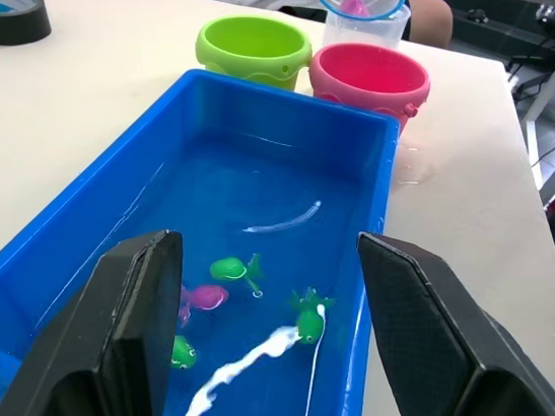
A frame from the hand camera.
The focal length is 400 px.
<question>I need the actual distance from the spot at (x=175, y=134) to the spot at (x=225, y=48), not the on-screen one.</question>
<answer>0.15 metres</answer>
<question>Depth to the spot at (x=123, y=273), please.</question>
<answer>The camera is 0.07 metres from the spot at (x=123, y=273).</answer>
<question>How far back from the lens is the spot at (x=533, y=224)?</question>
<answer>Somewhere near 0.37 metres.</answer>
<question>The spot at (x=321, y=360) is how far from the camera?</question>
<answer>Looks like 0.22 metres.</answer>
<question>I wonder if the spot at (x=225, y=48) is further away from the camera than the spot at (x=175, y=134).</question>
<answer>Yep.</answer>
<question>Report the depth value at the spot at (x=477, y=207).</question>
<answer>Around 0.38 metres.</answer>
